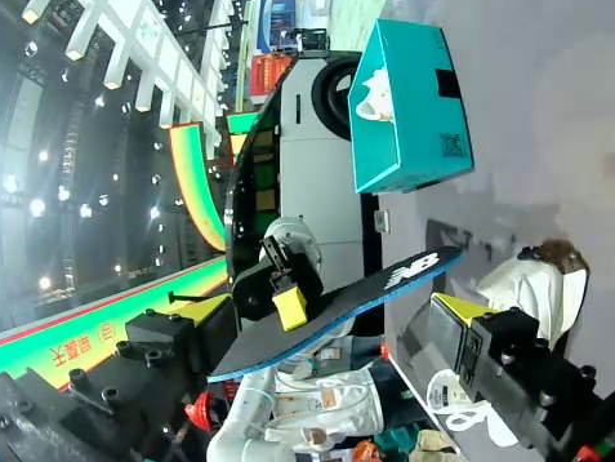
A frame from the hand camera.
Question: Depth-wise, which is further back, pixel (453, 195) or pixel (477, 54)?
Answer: Pixel (453, 195)

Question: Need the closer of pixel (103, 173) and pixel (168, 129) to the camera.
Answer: Pixel (103, 173)

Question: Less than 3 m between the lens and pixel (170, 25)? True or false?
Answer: False

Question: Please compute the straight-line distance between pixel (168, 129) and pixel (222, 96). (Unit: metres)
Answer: 1.72 m

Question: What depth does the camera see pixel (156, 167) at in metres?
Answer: 6.03 m

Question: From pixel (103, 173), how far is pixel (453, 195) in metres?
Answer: 6.28 m

